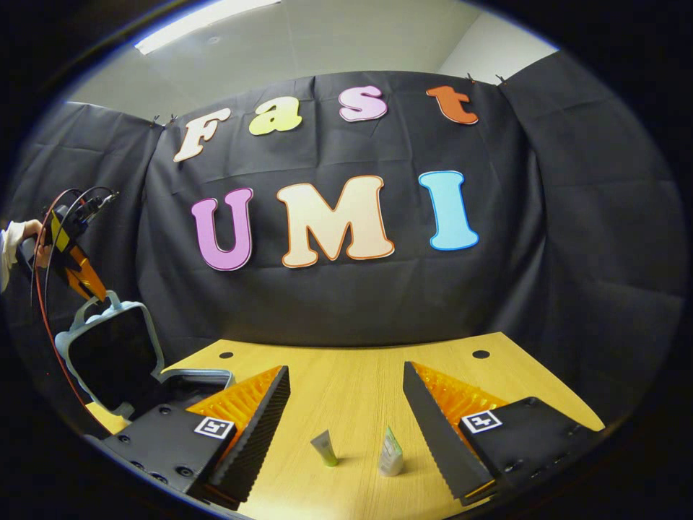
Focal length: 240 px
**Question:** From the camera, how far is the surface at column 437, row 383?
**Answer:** About 11.0 cm

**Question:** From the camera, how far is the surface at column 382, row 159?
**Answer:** About 78.5 cm

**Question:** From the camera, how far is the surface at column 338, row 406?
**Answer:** About 46.3 cm

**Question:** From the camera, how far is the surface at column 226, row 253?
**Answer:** About 82.0 cm

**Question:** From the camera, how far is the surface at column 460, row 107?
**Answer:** About 75.5 cm

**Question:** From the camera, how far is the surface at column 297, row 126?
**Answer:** About 82.1 cm

